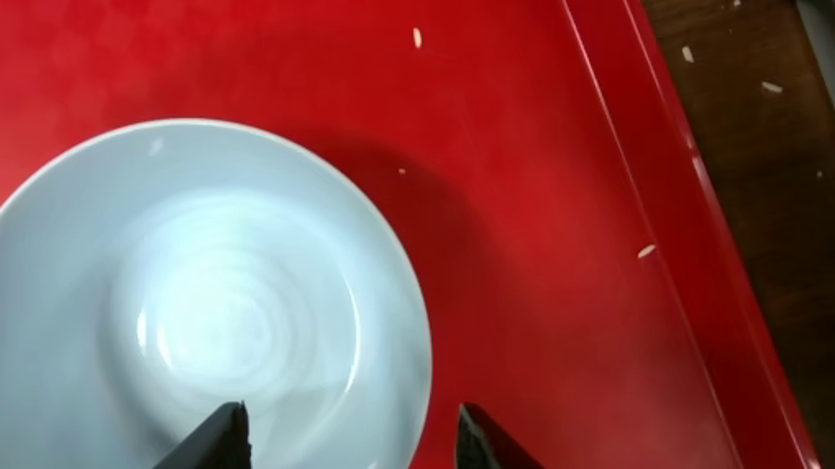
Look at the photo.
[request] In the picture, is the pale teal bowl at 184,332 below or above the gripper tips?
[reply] In the picture, the pale teal bowl at 184,332 is above the gripper tips.
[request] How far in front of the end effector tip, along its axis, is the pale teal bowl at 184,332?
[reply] 6.8 cm.
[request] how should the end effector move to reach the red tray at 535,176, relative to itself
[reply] 6.1 cm to the right, 1.4 cm up and 9.8 cm forward to get there.
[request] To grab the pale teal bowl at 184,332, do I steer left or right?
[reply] From what I can see, left.
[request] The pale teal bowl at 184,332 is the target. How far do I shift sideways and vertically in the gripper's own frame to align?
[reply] To center the pale teal bowl at 184,332 on the tool axis, the gripper moves 5.4 cm to the left and 2.8 cm down.
